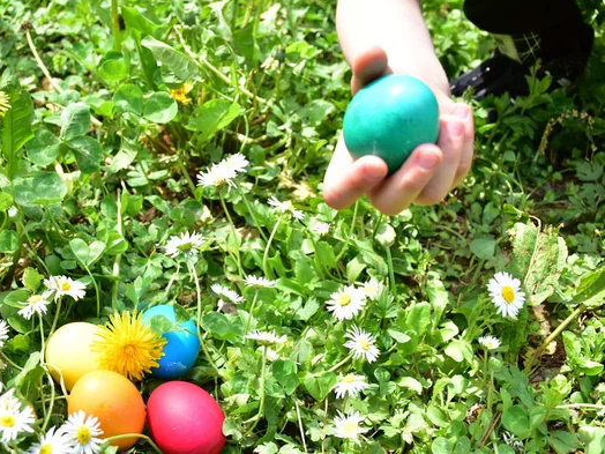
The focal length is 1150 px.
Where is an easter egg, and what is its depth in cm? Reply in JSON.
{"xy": [390, 119], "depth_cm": 62.0}
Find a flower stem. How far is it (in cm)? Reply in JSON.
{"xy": [199, 319], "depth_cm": 67.0}
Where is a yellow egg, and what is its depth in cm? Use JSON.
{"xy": [72, 352], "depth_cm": 63.9}
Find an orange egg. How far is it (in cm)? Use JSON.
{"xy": [110, 404], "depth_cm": 60.9}
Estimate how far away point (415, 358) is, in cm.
69.0
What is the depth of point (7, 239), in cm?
68.1
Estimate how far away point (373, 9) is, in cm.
69.6
